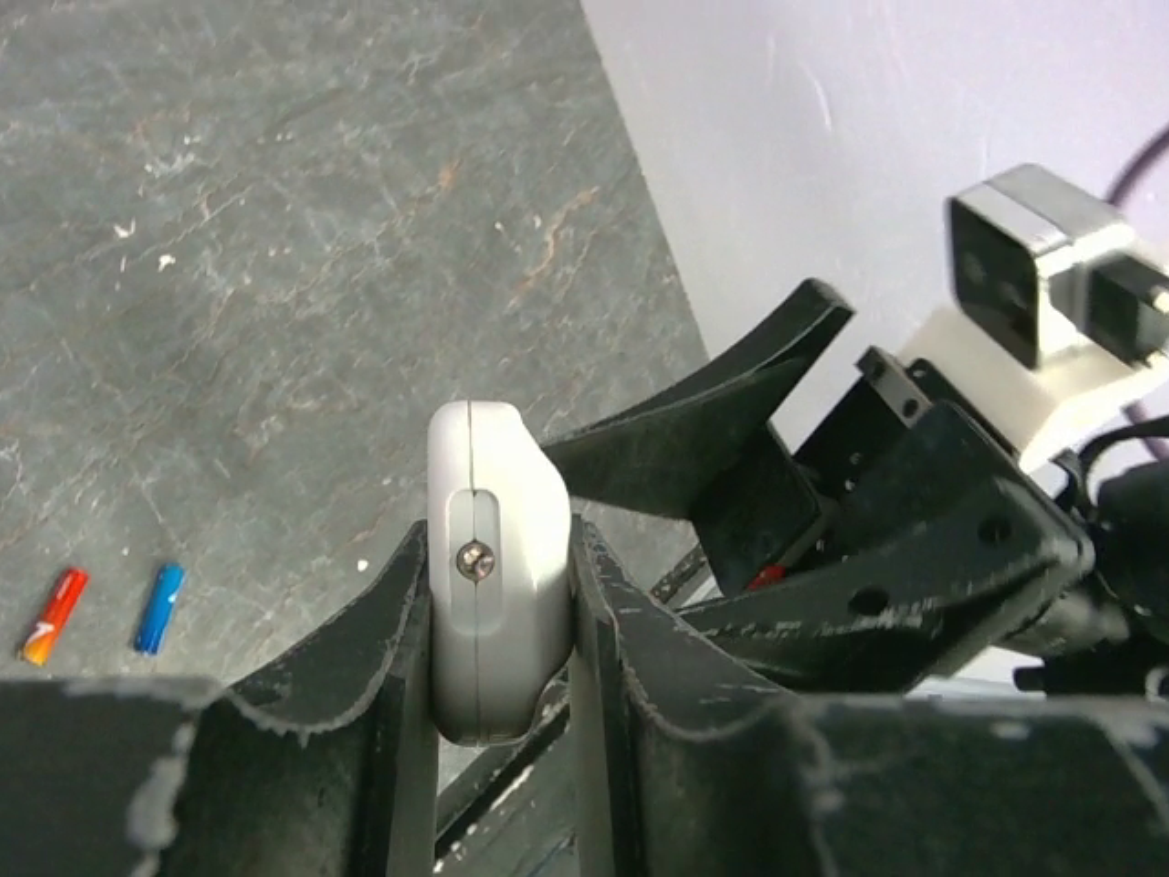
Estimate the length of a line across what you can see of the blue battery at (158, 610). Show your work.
Actual span ≈ 4.4 cm
Opposite edges: (144, 653), (175, 563)
Span in pixels = √((175 - 144)² + (653 - 563)²) = 95 px
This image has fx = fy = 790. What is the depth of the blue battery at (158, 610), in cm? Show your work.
Distance = focal length · actual span / span in pixels = 790 · 4.4 / 95 = 36.6 cm
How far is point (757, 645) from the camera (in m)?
0.196
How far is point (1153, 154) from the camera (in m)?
0.572
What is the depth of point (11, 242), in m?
0.369
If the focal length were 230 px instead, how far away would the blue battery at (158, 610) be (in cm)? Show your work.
Distance = focal length · actual span / span in pixels = 230 · 4.4 / 95 = 10.7 cm
